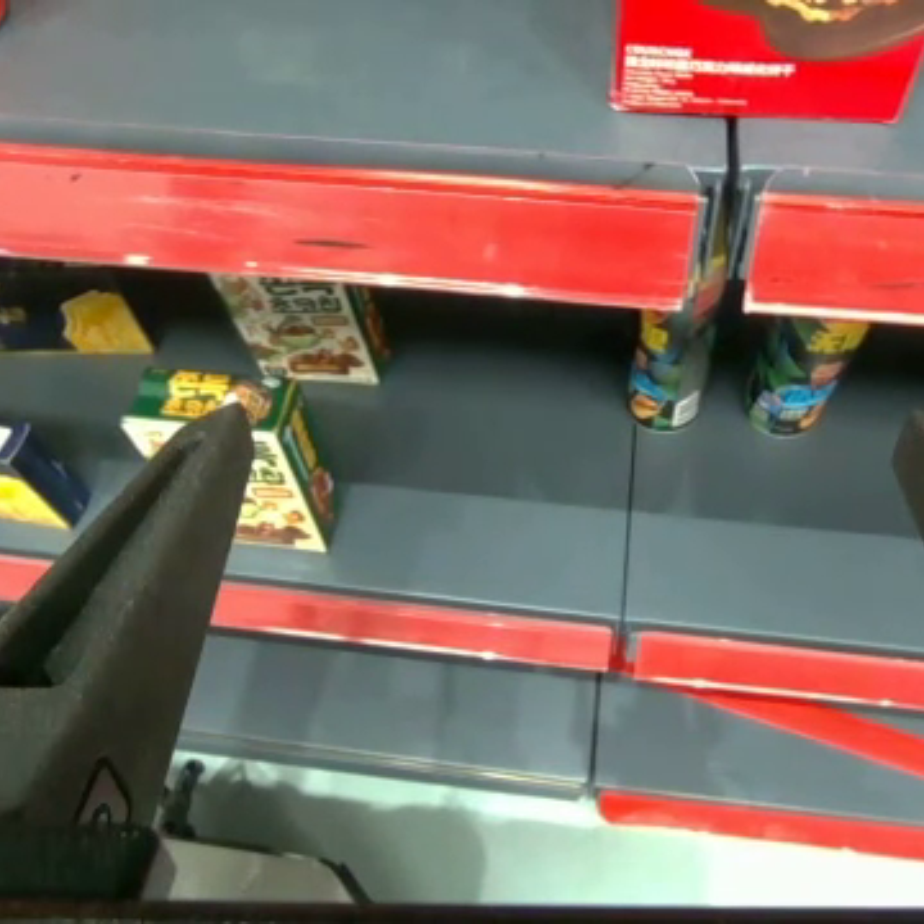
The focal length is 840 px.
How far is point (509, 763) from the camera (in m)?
1.007
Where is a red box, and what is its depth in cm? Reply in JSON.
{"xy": [812, 60], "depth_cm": 28.7}
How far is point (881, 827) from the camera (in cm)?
95.5
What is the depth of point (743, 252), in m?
0.309
